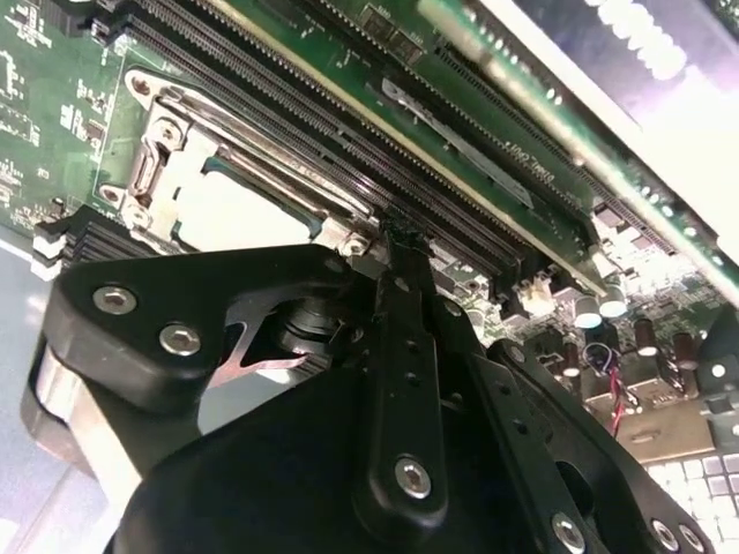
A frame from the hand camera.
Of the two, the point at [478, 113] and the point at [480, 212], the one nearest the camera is the point at [478, 113].
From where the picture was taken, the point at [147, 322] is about 0.07 m away.
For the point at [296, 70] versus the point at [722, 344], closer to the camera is the point at [296, 70].
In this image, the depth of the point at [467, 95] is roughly 0.12 m.
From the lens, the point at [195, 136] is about 0.14 m away.
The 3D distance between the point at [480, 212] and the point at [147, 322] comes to 0.10 m.
